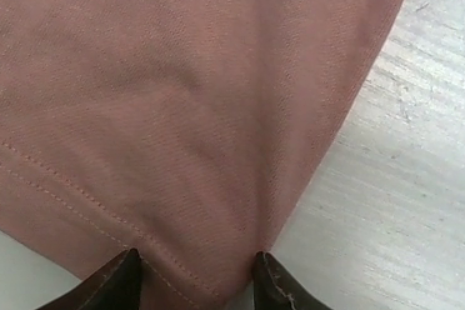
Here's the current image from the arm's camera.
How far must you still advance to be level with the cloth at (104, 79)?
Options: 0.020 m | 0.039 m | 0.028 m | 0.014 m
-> 0.039 m
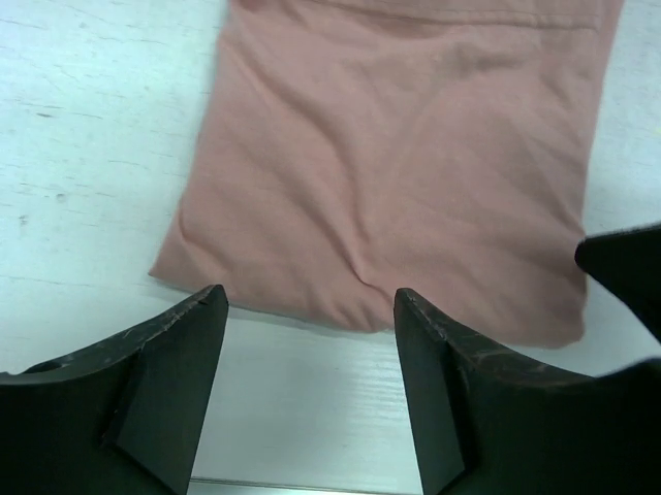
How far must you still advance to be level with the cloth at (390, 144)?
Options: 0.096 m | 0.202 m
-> 0.096 m
